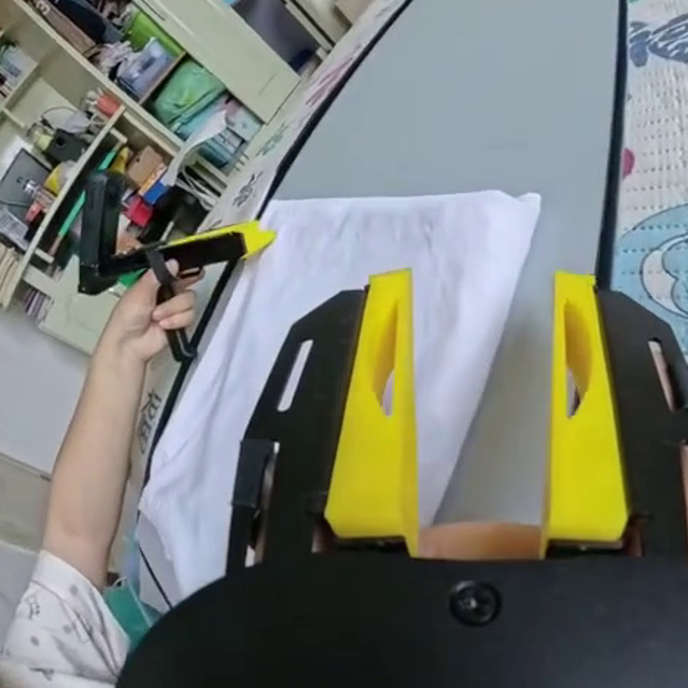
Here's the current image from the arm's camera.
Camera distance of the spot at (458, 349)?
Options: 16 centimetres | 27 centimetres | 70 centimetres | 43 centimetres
27 centimetres
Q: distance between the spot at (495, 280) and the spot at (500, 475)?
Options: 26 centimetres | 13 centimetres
13 centimetres
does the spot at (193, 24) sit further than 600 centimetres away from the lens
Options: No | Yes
No
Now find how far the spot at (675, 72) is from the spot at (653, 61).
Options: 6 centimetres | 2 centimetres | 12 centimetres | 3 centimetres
3 centimetres
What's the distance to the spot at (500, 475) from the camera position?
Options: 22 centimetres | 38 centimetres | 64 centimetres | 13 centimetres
22 centimetres
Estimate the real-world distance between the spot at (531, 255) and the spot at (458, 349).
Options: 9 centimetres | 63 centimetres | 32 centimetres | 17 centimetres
9 centimetres
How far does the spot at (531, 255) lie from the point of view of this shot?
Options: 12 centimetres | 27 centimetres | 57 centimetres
27 centimetres
